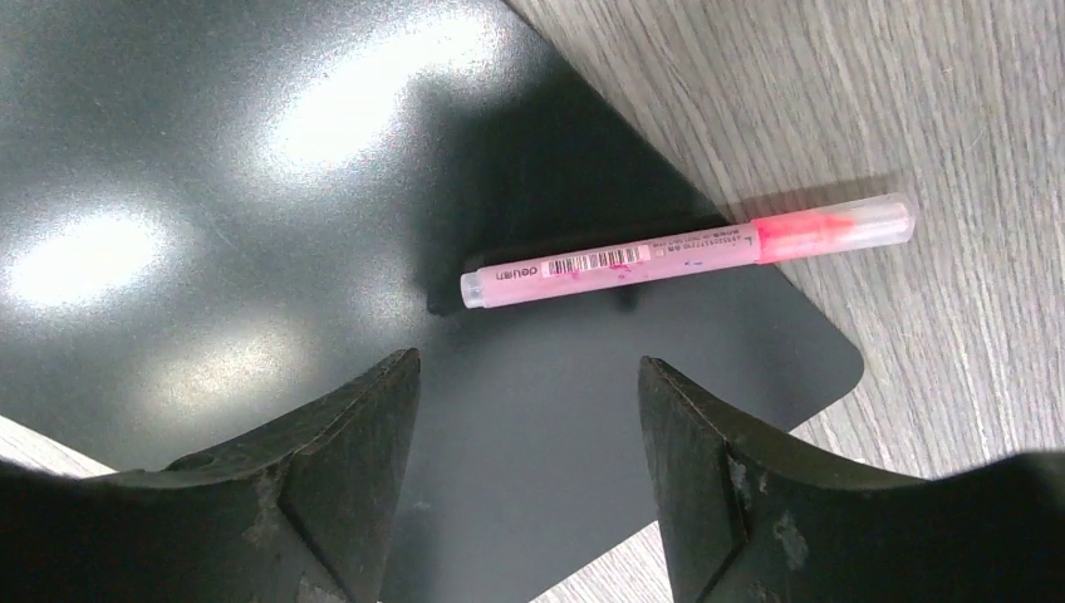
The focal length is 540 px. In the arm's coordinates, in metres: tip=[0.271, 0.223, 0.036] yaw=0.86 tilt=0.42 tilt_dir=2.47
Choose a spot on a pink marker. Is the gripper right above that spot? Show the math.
Pink marker: at (870, 222)
Going straight down, the gripper lands at: (527, 321)
Offset right in the image: about 0.091 m
Offset up in the image: about 0.038 m
Image right, in the arm's axes = (cos(yaw), sin(yaw)) = (cos(0.86), sin(0.86)) = (0.652, 0.758)
Image up, in the arm's axes = (-sin(yaw), cos(yaw)) = (-0.758, 0.652)
Move = offset right * image right + offset up * image up = 0.091 * (0.652, 0.758) + 0.038 * (-0.758, 0.652) = (0.031, 0.094) m
New position = tip + move = (0.271, 0.223) + (0.031, 0.094) = (0.302, 0.317) m
Length of the move = sqrt(0.031^2 + 0.094^2) = 0.099 m
Lined up (within 0.02 m)? 0.099 >= 0.02, so no
